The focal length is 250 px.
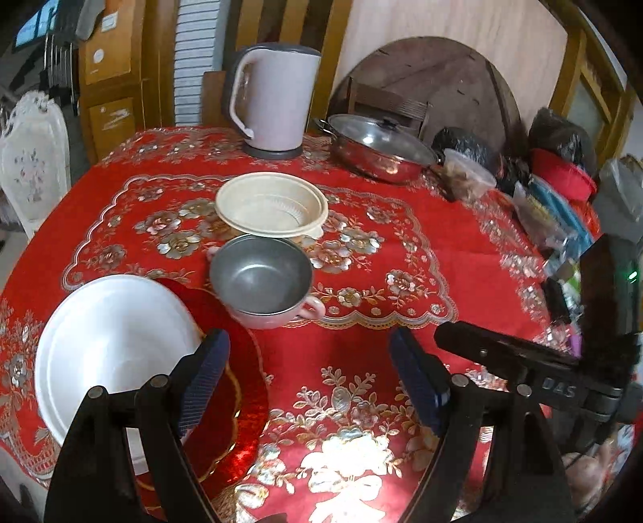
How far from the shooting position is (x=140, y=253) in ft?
0.899

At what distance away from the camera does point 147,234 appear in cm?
29.7

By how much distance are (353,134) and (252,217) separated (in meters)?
0.380

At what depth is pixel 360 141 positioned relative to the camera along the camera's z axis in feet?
1.854

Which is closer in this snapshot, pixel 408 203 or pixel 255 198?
pixel 255 198

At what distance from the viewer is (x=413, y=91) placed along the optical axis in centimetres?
89.0

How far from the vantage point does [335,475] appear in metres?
0.158

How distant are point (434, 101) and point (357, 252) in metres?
1.115

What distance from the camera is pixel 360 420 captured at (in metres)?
0.198

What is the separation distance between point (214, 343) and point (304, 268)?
0.542ft

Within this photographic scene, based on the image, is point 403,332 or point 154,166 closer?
point 403,332

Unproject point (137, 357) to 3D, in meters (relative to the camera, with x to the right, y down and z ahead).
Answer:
(-0.154, 0.084, 0.171)

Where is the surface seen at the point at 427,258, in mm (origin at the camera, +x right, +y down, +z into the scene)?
(191, -9, 368)

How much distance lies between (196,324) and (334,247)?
8.28 inches

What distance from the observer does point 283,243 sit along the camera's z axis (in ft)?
0.887

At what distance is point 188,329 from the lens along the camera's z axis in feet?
0.488

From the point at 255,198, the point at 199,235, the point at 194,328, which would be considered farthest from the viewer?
the point at 255,198

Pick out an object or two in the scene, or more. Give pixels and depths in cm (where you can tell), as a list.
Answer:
- glass lid [382, 149]
- plastic food tub [468, 173]: 49.3 cm
- cream plastic bowl [271, 205]: 37.1 cm
- white chair [32, 161]
- pale electric kettle [273, 101]: 39.7 cm
- white bowl [113, 354]: 16.3 cm
